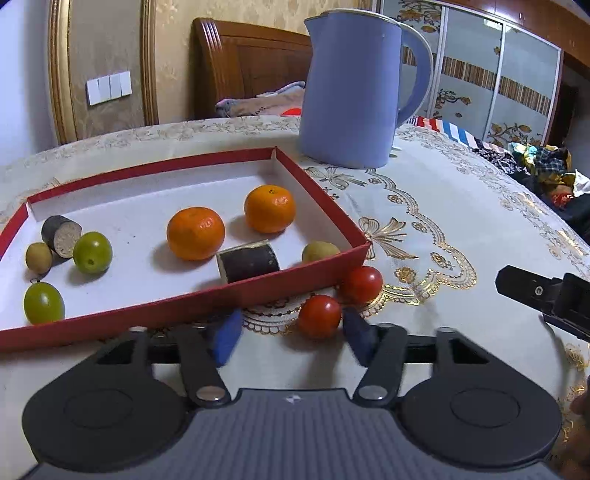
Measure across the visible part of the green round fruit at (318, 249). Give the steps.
Actual size ≈ 2.4 cm
Endpoints: (302, 254), (335, 245)
Size in the image = √((335 - 302)² + (254 - 245)²) = 34 px
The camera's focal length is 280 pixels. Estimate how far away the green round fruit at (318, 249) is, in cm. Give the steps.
Distance from the camera = focal length · actual size / size in the image = 280 · 2.4 / 34 = 19.8 cm
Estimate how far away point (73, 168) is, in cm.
34.5
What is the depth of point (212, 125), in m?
0.51
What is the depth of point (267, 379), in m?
0.14
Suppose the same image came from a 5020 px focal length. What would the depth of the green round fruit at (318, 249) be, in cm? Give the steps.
Distance from the camera = focal length · actual size / size in the image = 5020 · 2.4 / 34 = 354.4 cm
